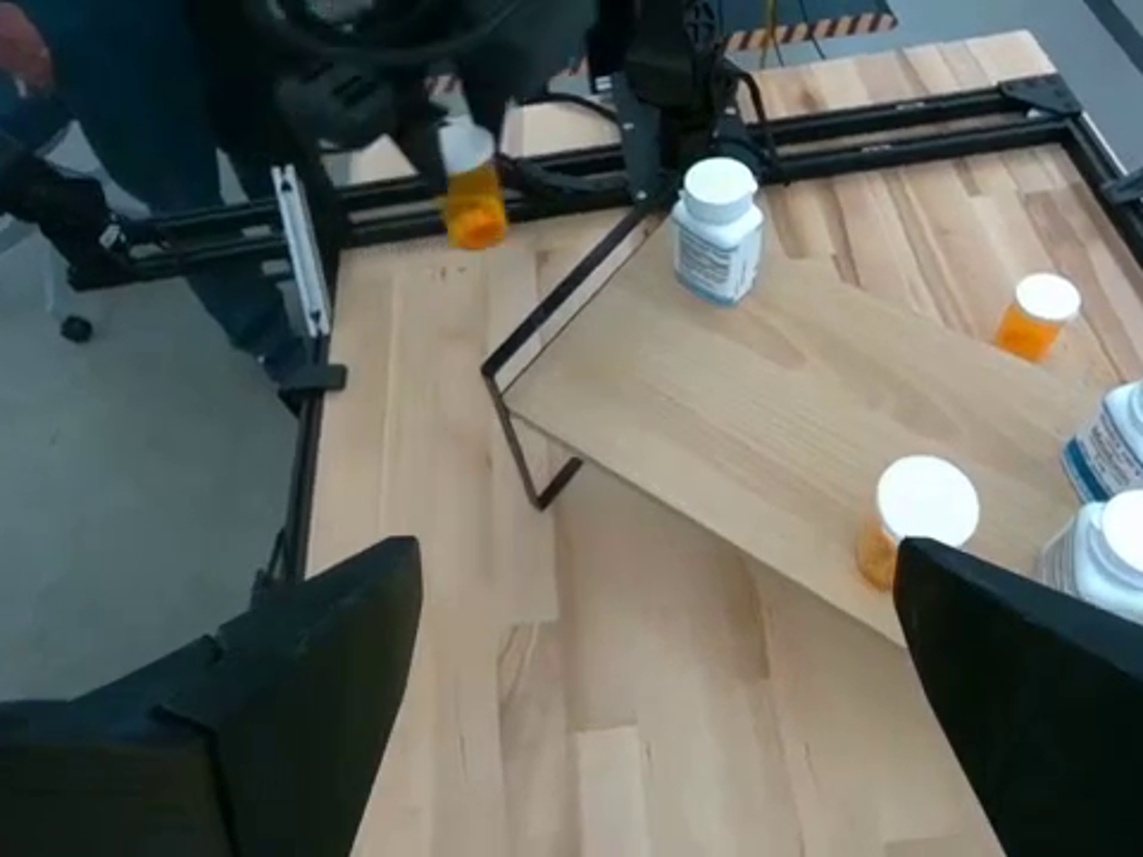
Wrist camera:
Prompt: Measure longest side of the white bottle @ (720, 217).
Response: 3.5 in.

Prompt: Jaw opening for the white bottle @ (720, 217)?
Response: 2.0 in.

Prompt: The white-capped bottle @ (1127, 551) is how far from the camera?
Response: 12.2 in.

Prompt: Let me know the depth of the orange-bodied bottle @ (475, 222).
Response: 19.6 in.

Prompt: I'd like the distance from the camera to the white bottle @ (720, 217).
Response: 17.5 in.

